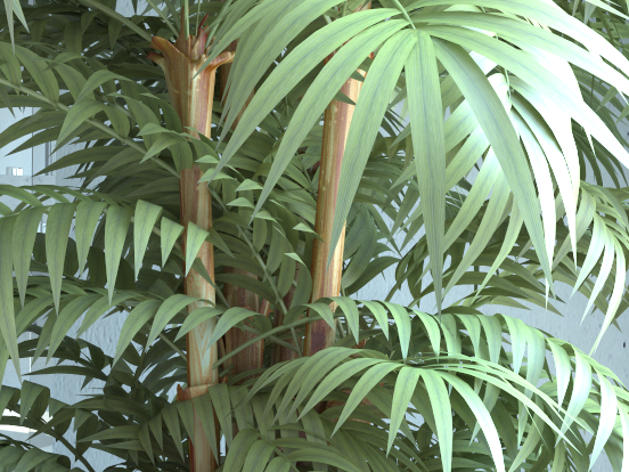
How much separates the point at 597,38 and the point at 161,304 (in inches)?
17.4

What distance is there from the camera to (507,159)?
0.31m

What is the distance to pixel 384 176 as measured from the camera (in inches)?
34.0

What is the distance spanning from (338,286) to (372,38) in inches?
16.6

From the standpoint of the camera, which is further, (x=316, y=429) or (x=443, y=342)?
(x=443, y=342)

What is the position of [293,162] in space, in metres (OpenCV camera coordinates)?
(-0.02, -0.06, 0.83)

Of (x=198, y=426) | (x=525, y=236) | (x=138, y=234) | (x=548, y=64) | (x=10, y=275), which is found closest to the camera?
(x=548, y=64)

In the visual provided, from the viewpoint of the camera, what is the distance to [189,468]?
2.61 feet

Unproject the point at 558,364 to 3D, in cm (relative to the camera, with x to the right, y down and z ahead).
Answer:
(15, 8, 63)

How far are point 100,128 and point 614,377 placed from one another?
39 centimetres

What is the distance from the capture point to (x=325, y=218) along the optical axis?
750 mm

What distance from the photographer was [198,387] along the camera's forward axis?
748mm

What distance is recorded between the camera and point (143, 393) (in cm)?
86

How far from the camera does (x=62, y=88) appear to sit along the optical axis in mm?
730

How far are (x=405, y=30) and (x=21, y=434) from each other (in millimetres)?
1667

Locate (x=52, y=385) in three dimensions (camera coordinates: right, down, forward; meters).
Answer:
(-0.48, 0.28, 1.87)

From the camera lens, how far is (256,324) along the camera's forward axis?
78cm

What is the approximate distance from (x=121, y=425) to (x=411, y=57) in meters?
0.59

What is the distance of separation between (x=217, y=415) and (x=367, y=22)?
46cm

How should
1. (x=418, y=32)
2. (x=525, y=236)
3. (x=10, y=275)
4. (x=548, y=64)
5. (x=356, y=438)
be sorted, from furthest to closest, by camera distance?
(x=525, y=236) > (x=356, y=438) > (x=10, y=275) > (x=548, y=64) > (x=418, y=32)

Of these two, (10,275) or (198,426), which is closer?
(10,275)

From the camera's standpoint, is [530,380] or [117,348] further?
[117,348]

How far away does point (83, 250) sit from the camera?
62 cm
